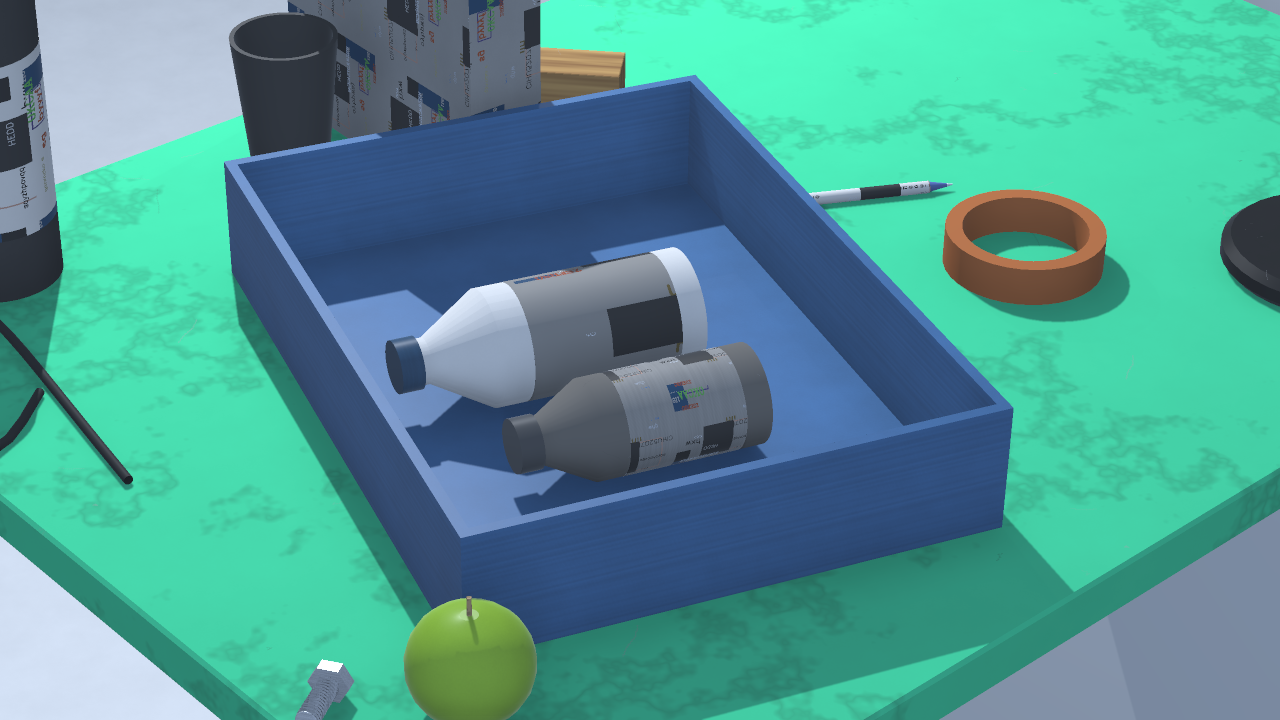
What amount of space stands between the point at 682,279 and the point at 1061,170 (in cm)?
35.5

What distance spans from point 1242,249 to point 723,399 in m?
0.382

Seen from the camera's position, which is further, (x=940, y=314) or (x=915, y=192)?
(x=915, y=192)

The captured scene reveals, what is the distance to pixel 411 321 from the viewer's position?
1.690 metres

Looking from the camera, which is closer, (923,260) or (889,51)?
(923,260)

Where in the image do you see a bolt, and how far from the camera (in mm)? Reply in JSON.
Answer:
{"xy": [325, 689], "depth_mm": 1389}

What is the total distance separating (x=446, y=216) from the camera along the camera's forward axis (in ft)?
5.815

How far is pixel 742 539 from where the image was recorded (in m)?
1.463

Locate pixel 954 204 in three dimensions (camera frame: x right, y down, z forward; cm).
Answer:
(19.6, -9.7, 182.0)

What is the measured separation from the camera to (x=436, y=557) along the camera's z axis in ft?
4.717

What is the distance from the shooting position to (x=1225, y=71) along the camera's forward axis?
77.89 inches

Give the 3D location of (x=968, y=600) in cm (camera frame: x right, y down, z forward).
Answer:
(16.6, 12.2, 147.8)

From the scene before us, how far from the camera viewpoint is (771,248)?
1.727 metres

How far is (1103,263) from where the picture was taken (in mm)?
1747

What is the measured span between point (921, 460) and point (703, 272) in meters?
0.296

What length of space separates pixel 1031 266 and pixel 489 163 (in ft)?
1.086

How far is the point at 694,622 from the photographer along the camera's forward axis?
4.788ft

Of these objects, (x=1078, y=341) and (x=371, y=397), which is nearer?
(x=371, y=397)
